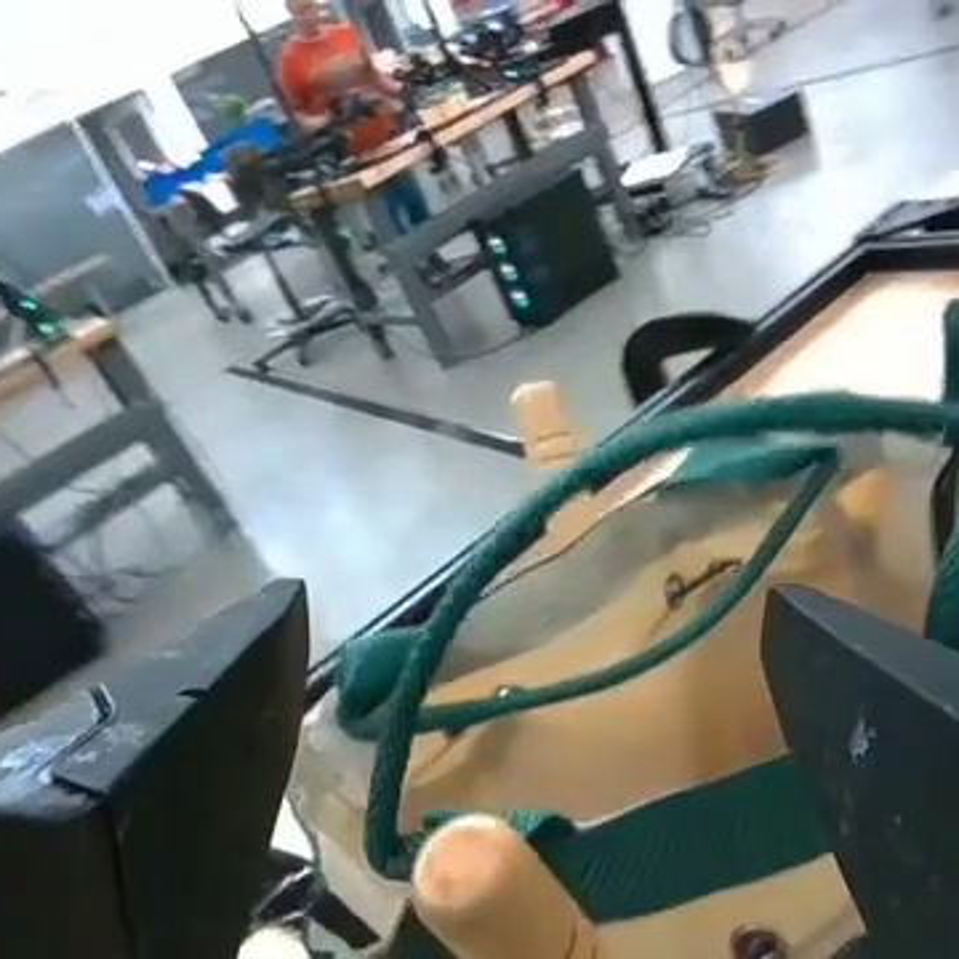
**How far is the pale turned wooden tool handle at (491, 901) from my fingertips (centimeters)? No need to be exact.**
4 centimeters.

